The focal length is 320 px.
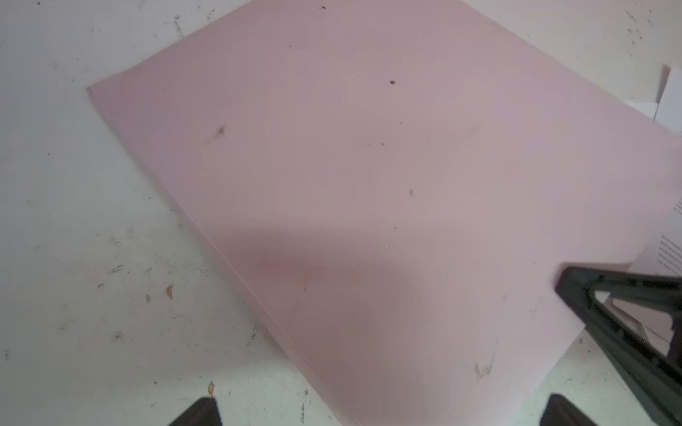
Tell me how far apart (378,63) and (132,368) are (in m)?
0.240

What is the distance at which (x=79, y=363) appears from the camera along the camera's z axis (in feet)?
0.648

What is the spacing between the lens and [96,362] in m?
0.198

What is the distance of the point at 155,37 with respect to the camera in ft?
0.919

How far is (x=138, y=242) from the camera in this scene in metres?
0.224

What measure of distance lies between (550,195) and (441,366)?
4.36 inches

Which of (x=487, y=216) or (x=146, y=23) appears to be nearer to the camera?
(x=487, y=216)

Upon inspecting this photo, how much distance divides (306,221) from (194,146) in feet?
0.304

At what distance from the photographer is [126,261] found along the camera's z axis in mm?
219

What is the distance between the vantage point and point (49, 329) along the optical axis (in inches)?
7.97

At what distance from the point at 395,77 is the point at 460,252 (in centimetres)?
12.5

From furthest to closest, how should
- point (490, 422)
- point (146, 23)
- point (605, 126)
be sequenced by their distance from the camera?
point (146, 23) > point (605, 126) > point (490, 422)

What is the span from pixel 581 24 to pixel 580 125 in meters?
0.251

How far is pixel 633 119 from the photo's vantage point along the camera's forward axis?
19.3cm

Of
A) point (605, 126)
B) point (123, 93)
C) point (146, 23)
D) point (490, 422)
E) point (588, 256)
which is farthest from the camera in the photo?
point (146, 23)

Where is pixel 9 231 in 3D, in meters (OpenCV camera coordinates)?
(-0.199, 0.012, 0.219)

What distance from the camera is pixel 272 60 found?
0.252 m

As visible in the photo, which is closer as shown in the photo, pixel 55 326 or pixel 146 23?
pixel 55 326

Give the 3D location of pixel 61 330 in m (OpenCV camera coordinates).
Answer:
(-0.161, 0.065, 0.203)

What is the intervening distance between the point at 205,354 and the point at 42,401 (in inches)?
3.24

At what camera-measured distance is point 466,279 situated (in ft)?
0.534

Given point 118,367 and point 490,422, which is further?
point 118,367

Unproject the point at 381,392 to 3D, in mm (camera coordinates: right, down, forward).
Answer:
(20, 80, 148)
